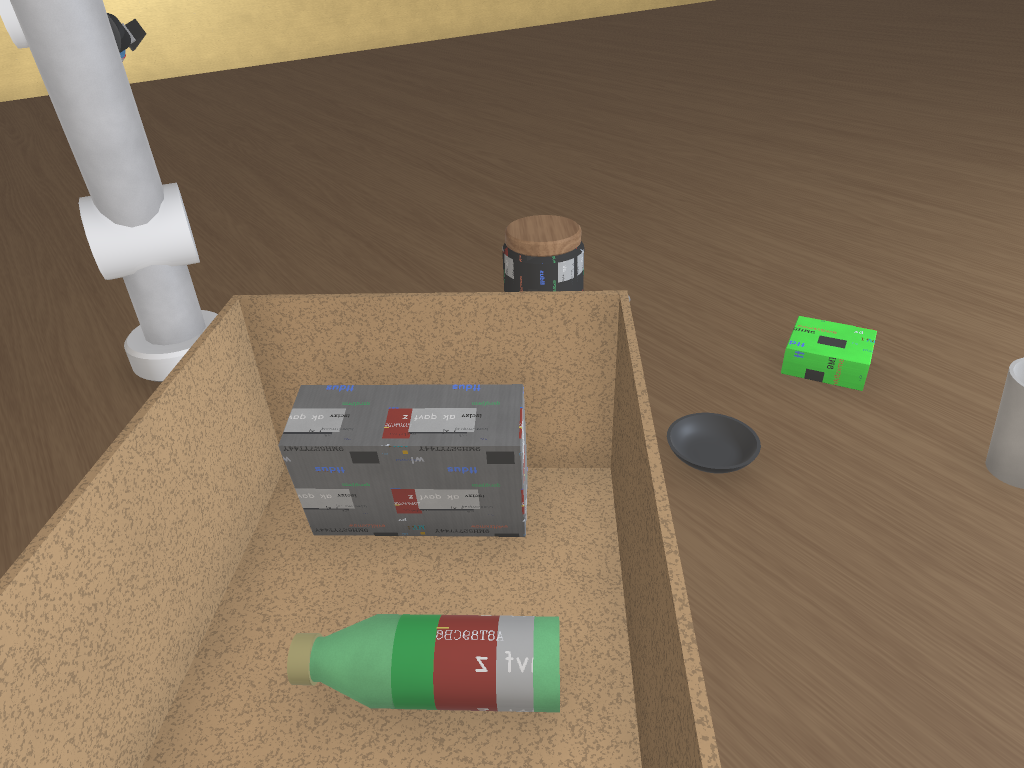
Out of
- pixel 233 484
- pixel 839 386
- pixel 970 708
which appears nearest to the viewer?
pixel 970 708

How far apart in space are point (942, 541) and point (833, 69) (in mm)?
1881

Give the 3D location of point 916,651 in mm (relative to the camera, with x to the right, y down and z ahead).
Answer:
(262, 173, 462)

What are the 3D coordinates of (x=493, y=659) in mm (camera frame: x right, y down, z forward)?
(-11, 157, 408)

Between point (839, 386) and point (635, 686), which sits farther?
point (839, 386)

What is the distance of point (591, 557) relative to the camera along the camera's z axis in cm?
53.5

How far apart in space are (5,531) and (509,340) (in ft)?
1.449

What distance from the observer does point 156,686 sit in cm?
43.0

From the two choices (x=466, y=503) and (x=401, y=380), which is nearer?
(x=466, y=503)

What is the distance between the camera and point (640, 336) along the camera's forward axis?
0.812 metres

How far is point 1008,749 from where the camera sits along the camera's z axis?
408mm

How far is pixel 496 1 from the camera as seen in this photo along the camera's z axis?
2.838 metres

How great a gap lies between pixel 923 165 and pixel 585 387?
1057 millimetres

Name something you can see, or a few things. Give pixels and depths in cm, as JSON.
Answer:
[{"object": "bowl", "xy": [713, 442], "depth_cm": 64.2}, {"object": "box", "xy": [409, 459], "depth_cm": 49.8}]

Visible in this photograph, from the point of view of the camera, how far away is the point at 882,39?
2403 mm

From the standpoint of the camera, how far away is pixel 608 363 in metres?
0.560

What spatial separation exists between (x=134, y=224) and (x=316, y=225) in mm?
470

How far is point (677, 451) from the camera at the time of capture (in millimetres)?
609
